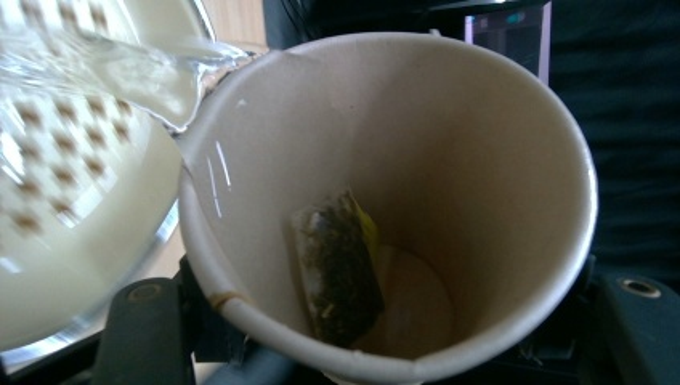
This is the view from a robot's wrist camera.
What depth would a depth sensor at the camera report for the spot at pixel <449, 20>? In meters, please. 1.56 m
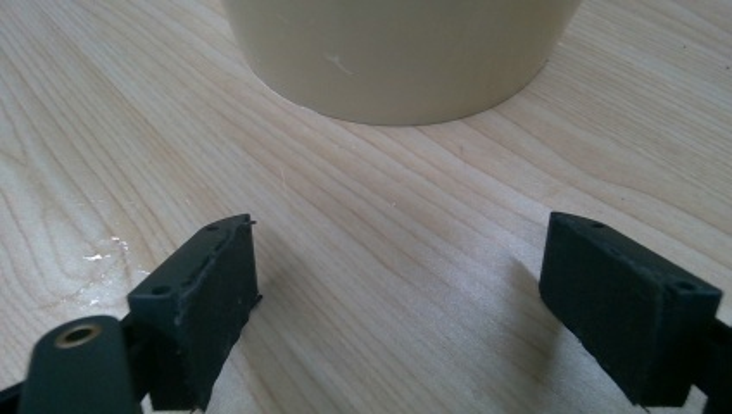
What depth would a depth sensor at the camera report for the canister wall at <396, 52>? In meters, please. 0.10 m
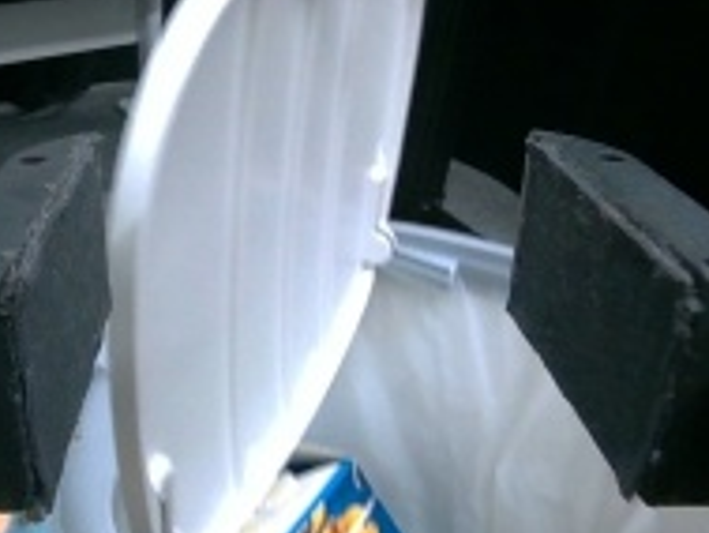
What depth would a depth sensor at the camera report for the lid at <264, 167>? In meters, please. 0.18 m
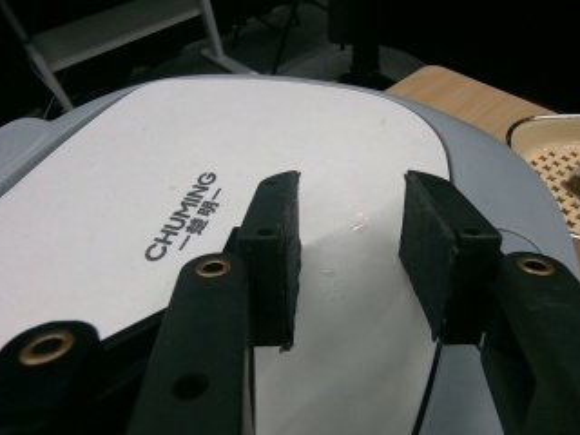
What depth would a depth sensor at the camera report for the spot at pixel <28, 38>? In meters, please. 1.56 m
